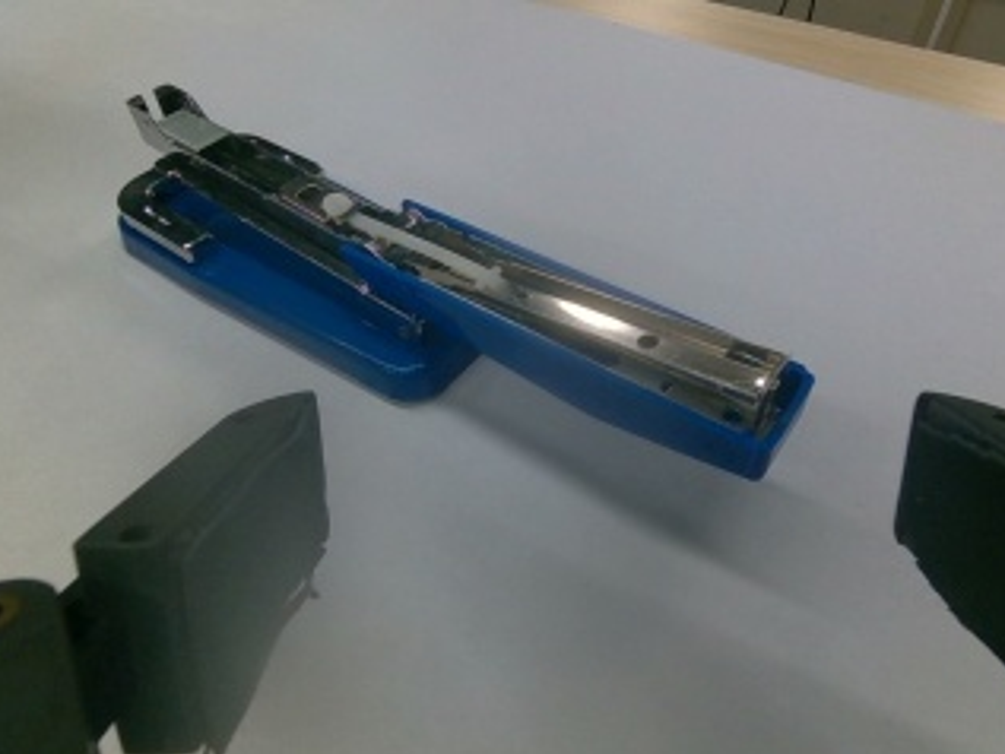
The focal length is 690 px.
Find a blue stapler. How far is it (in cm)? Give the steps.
Position in the image: (397, 293)
Edge pixels: (402, 400), (477, 228)
Size in pixels = sqrt((477 - 402)^2 + (400 - 228)^2) = 188 px
True size: about 4.7 cm
Distance = focal length * true size / size in pixels = 690 * 4.7 / 188 = 17.2 cm
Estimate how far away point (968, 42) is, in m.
1.192
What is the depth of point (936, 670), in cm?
13.3
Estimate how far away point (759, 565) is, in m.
0.148
